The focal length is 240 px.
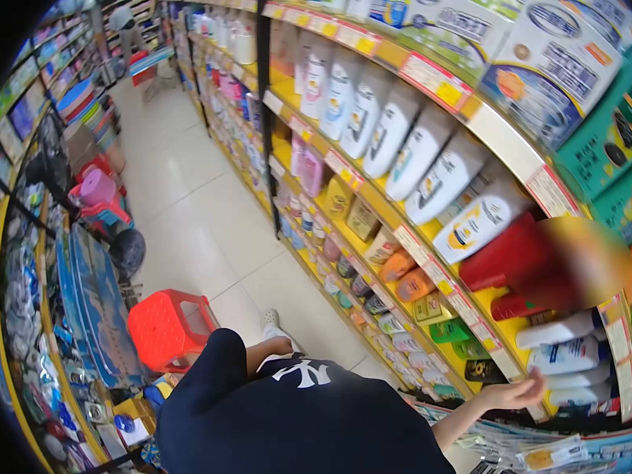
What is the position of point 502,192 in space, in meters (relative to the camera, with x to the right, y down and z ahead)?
(0.238, -0.060, 0.240)

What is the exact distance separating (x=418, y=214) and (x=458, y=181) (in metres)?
0.111

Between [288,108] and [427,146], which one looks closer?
[427,146]

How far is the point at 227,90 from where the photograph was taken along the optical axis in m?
0.908

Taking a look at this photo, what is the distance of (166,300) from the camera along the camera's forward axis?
2.839 ft

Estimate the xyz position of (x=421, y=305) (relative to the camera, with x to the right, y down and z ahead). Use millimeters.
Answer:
(275, 182, 576)

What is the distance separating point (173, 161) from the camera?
184.5 cm

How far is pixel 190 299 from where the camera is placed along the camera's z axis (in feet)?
3.641

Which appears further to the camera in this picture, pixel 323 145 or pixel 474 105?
pixel 323 145

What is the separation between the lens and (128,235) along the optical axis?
1.360 meters

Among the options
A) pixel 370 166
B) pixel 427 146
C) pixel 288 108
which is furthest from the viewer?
pixel 288 108

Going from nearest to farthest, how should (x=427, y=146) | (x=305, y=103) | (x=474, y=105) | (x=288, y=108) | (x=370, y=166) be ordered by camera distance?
(x=474, y=105) → (x=427, y=146) → (x=370, y=166) → (x=305, y=103) → (x=288, y=108)

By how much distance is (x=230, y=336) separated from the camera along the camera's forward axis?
1.096 ft

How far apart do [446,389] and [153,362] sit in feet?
3.875

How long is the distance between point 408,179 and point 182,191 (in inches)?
70.14

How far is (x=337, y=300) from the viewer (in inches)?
48.02

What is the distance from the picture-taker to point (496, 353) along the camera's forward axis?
0.343 metres

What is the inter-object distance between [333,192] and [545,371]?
0.650 meters

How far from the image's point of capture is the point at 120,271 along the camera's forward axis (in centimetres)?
124.1

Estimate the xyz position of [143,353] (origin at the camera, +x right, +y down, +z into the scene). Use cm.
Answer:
(-74.8, 48.1, 74.3)

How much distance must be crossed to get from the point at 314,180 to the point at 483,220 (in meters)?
0.487

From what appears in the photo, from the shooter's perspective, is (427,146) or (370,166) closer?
(427,146)

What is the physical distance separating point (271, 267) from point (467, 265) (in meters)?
1.183
